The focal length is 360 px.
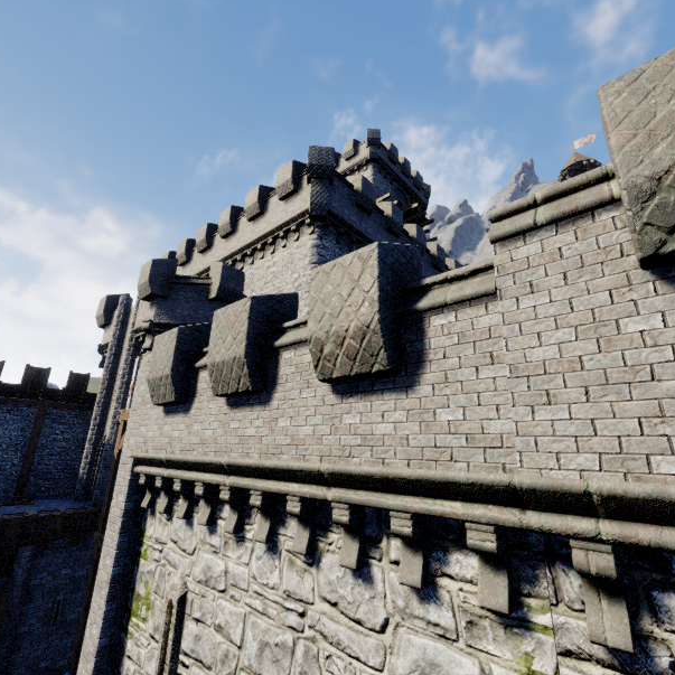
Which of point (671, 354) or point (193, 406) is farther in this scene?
point (193, 406)

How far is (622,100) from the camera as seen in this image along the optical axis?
3238 millimetres

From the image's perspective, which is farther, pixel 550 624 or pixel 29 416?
pixel 29 416

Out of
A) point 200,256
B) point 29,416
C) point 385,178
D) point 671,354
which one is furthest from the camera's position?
point 385,178

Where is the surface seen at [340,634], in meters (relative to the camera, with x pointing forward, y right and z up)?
(5.03, 0.05, -4.14)

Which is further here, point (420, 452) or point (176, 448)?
point (176, 448)

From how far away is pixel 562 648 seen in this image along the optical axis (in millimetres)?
3389

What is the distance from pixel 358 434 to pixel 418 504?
118 cm

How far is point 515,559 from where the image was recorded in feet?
12.6

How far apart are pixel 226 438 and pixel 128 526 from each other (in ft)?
16.7

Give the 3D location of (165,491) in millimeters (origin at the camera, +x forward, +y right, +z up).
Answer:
(9035, -4285, -3841)

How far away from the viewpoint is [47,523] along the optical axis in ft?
47.4

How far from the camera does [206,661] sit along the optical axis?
22.2 feet

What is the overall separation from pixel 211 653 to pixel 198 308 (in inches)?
558

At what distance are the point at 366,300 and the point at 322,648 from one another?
501 cm

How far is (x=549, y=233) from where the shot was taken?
3.90m

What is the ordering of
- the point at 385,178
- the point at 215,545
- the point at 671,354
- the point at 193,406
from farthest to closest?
1. the point at 385,178
2. the point at 193,406
3. the point at 215,545
4. the point at 671,354

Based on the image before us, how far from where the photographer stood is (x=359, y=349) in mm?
4874

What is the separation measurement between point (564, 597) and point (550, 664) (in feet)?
2.14

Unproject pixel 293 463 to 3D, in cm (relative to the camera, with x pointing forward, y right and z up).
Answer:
(567, -68, -199)

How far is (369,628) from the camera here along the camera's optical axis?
476 cm

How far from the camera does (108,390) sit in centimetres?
2012

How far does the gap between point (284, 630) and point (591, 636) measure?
4.47 meters
